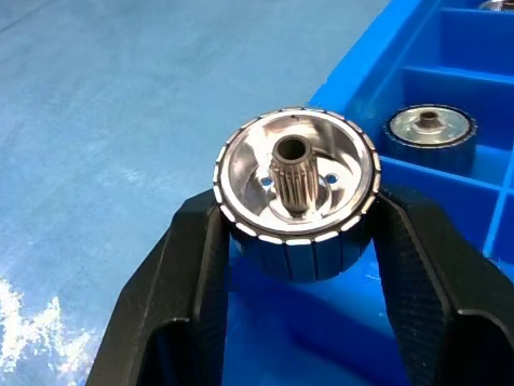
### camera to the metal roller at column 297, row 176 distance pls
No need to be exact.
9 centimetres

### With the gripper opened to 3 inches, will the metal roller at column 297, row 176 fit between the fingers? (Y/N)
Y

